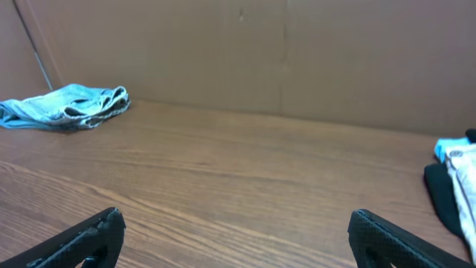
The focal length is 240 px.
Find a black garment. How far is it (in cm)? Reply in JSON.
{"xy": [439, 182], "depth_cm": 35.9}
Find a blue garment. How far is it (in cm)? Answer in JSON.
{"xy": [445, 144], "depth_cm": 43.5}
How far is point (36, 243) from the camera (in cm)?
29.8
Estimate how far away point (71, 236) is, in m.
0.068
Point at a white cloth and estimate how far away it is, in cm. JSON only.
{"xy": [460, 153], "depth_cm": 38.3}
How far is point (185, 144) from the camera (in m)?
0.513
